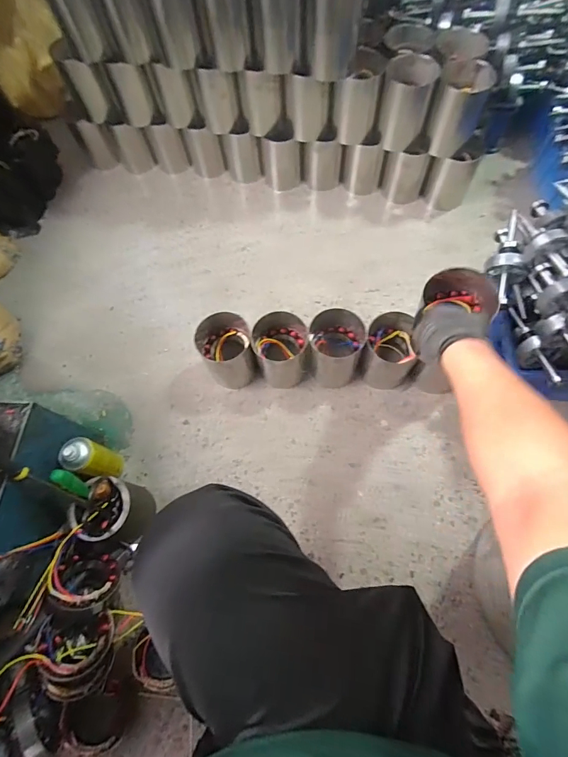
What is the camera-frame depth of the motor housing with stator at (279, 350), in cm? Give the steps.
Edge pixels: (279, 311), (279, 388)
True span across the view ≈ 17.7 cm
Span in the image = 388 - 311 = 77 px
Focal length ≈ 390 px
Depth = focal length × true span / span in the image = 390 × 17.7 / 77 = 89.6 cm
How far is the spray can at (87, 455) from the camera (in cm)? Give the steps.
Edge pixels: (60, 449), (124, 470)
True span across the view ≈ 13.8 cm
Span in the image = √((124 - 60)² + (470 - 449)²) = 67 px
Depth = focal length × true span / span in the image = 390 × 13.8 / 67 = 80.3 cm
